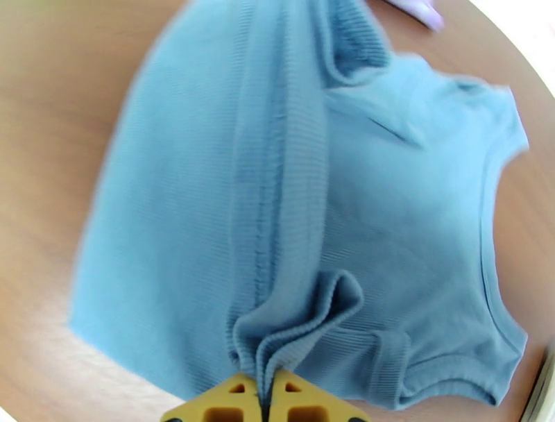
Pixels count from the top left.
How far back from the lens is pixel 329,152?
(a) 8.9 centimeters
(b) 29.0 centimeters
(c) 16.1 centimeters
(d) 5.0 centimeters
c
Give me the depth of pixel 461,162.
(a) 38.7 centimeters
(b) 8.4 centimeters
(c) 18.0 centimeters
c
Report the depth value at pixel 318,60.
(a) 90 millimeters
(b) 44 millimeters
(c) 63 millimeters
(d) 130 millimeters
d
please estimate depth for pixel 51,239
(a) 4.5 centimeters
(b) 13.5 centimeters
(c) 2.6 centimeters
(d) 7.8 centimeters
b
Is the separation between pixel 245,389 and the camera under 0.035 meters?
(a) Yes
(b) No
b
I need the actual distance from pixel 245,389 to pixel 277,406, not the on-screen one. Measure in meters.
0.013 meters
